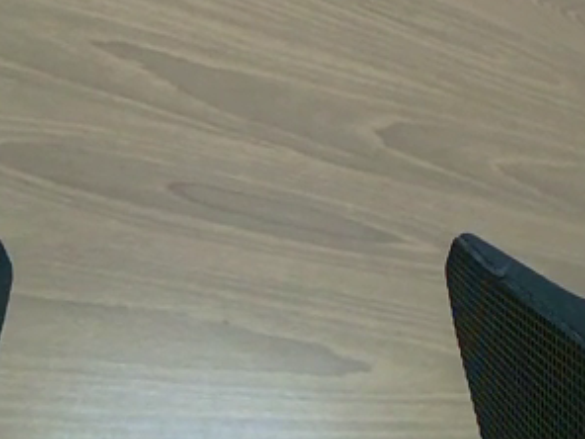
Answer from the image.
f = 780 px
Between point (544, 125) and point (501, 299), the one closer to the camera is point (501, 299).
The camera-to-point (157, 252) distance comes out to 39.4 centimeters.
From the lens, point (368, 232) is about 47.2 centimeters away.
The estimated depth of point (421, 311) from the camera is 47.7 centimeters.
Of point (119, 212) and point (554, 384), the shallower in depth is point (554, 384).
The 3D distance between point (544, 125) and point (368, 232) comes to 21.2 centimeters.
